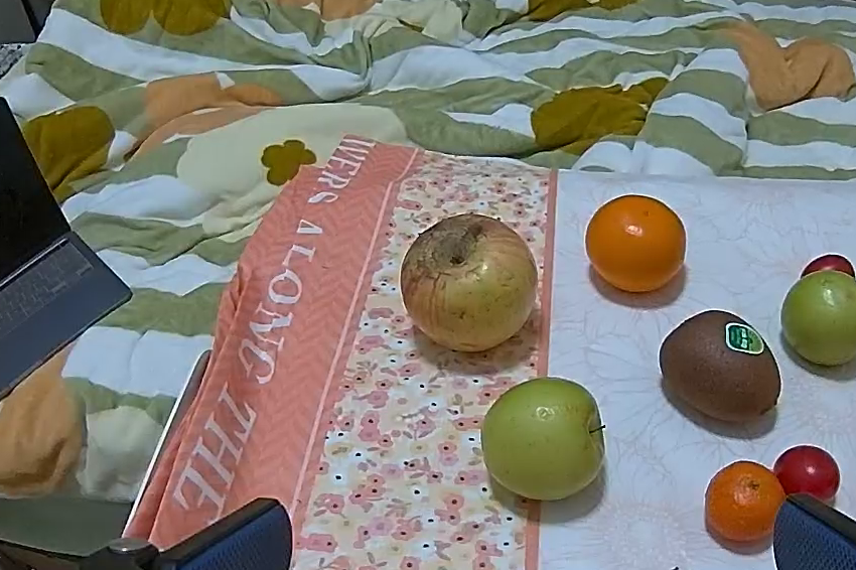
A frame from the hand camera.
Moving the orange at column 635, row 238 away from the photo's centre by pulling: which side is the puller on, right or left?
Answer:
right
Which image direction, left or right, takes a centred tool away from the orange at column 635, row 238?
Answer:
left
